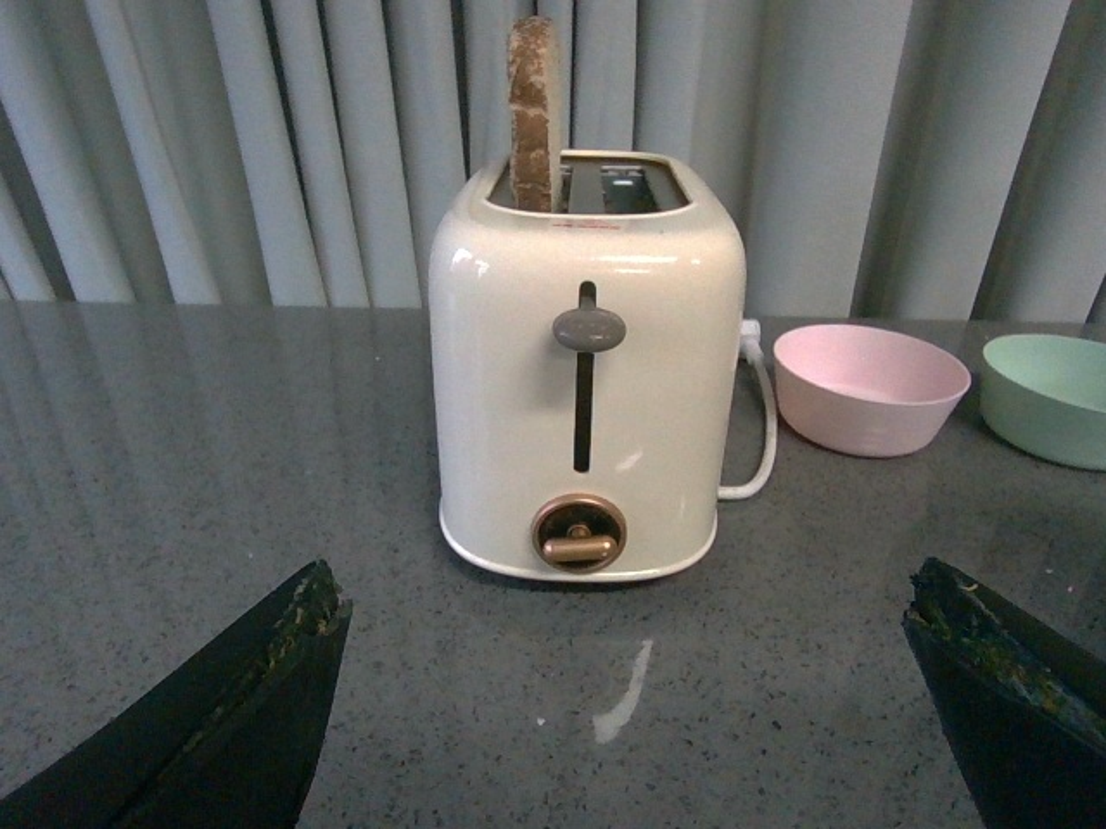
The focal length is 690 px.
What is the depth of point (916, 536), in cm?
34.8
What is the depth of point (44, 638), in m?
0.277
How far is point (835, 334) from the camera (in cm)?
47.6
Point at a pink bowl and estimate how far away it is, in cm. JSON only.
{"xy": [842, 410], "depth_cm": 39.3}
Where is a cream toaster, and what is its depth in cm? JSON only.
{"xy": [584, 320], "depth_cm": 21.5}
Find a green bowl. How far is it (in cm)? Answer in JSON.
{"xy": [1055, 430], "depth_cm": 39.7}
